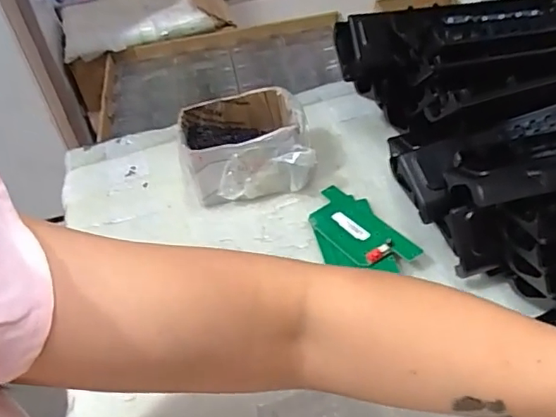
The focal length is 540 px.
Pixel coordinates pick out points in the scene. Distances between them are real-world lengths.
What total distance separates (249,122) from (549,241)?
355 mm

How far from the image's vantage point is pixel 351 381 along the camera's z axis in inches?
11.73

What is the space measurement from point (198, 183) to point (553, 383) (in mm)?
395

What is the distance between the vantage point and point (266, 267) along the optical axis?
29.6 cm

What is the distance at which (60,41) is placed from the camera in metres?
1.594

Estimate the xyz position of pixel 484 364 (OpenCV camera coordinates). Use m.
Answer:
(0.104, 0.079, 0.274)

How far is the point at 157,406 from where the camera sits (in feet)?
1.439

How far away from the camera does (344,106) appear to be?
710 millimetres

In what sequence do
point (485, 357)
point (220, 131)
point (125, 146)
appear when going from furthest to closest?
point (125, 146) > point (220, 131) > point (485, 357)

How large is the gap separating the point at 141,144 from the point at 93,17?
1110 millimetres

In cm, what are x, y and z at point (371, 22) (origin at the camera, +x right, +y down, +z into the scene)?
(10.8, -21.6, 62.3)

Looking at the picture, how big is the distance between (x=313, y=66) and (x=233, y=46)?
24.6 cm

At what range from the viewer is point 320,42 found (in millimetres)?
1584

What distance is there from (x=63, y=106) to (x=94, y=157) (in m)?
0.838

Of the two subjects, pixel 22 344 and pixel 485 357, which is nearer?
pixel 22 344

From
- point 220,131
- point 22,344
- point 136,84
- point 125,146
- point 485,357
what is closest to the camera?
point 22,344

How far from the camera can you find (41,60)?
1.383 meters

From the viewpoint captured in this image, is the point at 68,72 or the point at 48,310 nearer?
the point at 48,310

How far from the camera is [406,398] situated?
0.980ft

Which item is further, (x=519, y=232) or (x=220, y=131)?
(x=220, y=131)

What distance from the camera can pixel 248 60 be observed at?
5.335ft

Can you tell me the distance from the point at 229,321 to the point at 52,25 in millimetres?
1619

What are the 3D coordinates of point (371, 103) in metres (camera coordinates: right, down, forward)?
(0.121, -0.135, 0.697)
